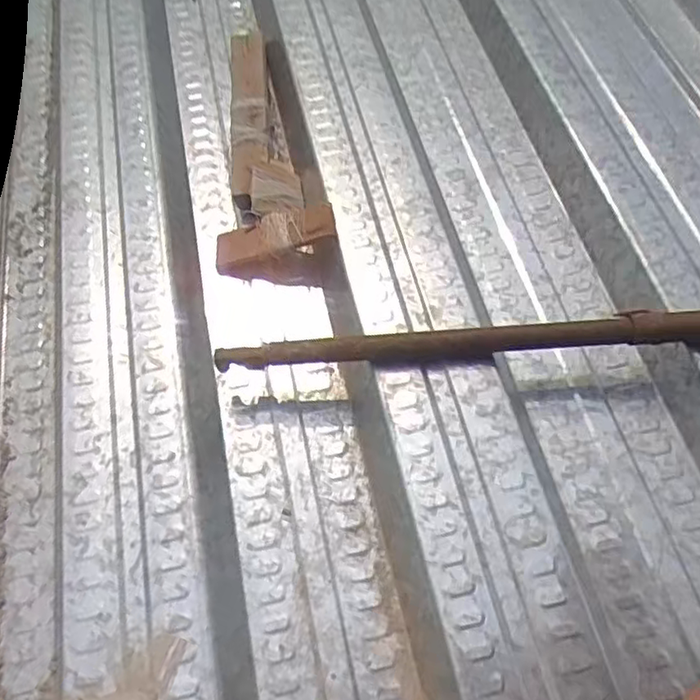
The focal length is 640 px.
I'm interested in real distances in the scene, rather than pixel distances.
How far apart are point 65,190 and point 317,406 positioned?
1.435ft

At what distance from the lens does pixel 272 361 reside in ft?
2.173

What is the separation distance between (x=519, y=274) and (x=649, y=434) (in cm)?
23.3

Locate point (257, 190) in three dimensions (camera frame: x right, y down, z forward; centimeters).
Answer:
(-11.8, -20.2, 81.6)

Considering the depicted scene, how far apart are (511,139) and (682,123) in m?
0.218

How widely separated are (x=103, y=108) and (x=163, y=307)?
360 millimetres

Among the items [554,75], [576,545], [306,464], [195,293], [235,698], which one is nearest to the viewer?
[235,698]

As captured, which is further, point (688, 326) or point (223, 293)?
point (223, 293)

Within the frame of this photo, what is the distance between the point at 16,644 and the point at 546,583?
490mm

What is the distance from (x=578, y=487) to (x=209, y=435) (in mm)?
385

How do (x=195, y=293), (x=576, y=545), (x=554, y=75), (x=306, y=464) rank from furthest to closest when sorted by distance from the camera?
(x=554, y=75)
(x=195, y=293)
(x=306, y=464)
(x=576, y=545)

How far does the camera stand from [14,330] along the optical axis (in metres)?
0.777

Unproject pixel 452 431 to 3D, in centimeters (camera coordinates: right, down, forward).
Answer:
(10.2, 8.1, 63.7)

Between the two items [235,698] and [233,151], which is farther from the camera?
[233,151]

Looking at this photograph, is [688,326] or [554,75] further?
[554,75]

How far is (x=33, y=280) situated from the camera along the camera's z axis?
81.6 cm

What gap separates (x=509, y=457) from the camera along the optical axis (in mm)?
619

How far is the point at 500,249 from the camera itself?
2.620 feet

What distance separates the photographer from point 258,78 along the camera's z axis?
944 mm

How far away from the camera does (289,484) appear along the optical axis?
0.675 meters

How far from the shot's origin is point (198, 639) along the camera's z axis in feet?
1.819

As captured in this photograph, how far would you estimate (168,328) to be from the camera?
710 millimetres

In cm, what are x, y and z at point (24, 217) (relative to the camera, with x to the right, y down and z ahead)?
(-43.9, -17.9, 86.7)
